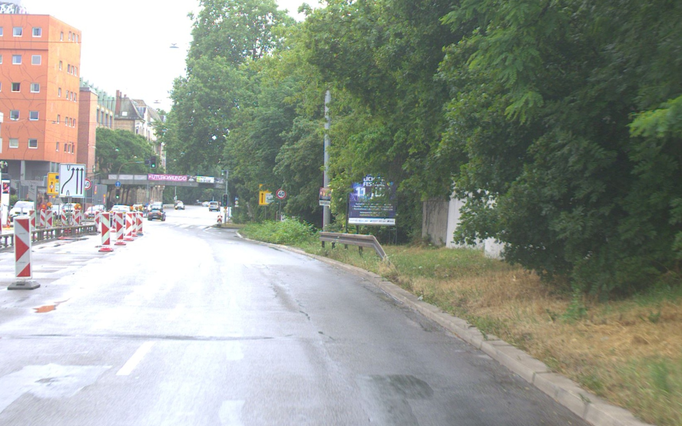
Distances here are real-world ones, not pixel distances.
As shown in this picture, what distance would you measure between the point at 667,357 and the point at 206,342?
5530 millimetres

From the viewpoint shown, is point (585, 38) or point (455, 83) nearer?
point (585, 38)

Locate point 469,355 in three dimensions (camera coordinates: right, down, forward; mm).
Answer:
(1339, 1477, 14931)

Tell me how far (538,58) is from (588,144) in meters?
1.21

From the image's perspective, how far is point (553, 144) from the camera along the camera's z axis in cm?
1809

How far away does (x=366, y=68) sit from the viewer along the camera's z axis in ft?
95.8

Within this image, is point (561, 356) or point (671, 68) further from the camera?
point (671, 68)

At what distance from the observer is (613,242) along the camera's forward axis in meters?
19.6

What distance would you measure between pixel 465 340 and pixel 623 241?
339 centimetres

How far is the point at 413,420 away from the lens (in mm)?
10163

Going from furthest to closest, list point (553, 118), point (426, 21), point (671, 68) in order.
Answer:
point (426, 21)
point (553, 118)
point (671, 68)

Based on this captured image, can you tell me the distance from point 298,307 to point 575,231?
4.25 m

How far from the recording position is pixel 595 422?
1023 cm

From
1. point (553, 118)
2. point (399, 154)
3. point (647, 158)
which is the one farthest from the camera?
point (399, 154)

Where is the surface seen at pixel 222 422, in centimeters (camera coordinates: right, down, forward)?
(-83, 146, 1000)

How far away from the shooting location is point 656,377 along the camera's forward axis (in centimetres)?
1051

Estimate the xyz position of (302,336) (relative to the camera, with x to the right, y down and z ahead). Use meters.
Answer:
(-0.44, 1.41, 16.35)

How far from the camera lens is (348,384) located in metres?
12.1

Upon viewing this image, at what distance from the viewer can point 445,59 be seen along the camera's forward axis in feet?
77.3

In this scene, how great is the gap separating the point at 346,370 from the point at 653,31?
6.84 metres

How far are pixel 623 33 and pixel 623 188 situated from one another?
2.01m

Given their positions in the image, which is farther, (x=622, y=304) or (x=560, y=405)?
(x=622, y=304)

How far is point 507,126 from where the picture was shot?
1968 centimetres
